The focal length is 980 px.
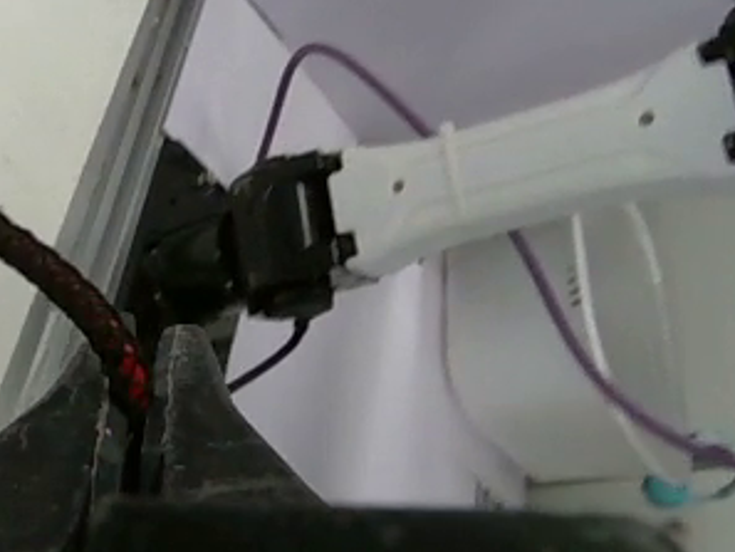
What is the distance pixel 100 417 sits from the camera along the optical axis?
100 millimetres

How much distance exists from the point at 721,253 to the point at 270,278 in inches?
70.39

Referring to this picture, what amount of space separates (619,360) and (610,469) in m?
0.129

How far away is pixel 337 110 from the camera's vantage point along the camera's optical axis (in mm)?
892

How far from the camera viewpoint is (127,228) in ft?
1.930

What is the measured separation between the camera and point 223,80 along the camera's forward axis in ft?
2.415

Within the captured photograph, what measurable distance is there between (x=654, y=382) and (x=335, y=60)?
1.620ft

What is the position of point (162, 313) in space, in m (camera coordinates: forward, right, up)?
(0.586, -0.126, -0.023)

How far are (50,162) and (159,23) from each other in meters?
0.195

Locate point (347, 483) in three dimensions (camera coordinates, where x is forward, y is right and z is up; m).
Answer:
(0.759, -0.017, -0.158)

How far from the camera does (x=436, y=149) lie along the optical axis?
50.7 centimetres

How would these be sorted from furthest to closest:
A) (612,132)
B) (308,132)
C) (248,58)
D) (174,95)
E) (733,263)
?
(733,263) → (308,132) → (248,58) → (174,95) → (612,132)

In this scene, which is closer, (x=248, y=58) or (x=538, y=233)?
(x=248, y=58)

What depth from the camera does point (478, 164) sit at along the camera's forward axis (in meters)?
0.498

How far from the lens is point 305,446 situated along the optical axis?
71.8 cm

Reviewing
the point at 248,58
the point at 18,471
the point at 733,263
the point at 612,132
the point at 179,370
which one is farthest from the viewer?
the point at 733,263

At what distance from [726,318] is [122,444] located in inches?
84.02

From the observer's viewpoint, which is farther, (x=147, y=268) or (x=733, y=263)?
(x=733, y=263)

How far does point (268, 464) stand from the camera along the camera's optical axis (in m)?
0.091

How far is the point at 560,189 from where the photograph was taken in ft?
1.592

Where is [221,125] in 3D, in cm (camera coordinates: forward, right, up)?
(72.1, -10.9, 11.4)

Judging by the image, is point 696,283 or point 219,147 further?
point 696,283
